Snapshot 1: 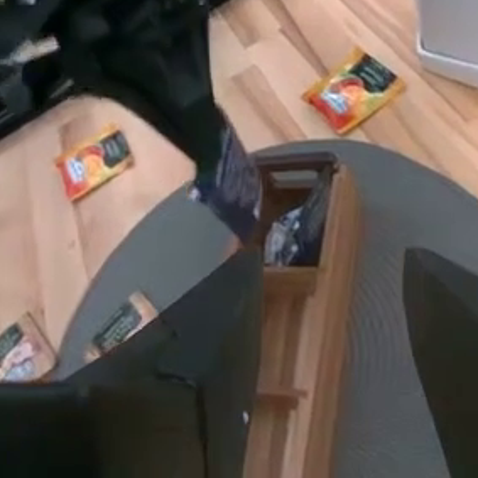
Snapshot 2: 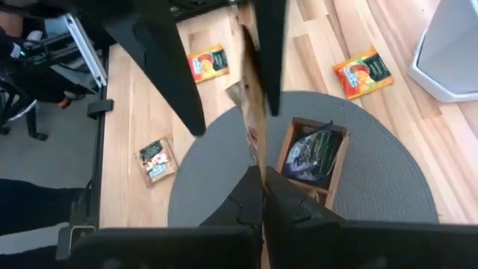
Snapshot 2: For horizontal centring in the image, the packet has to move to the left.
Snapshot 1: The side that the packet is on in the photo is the right.
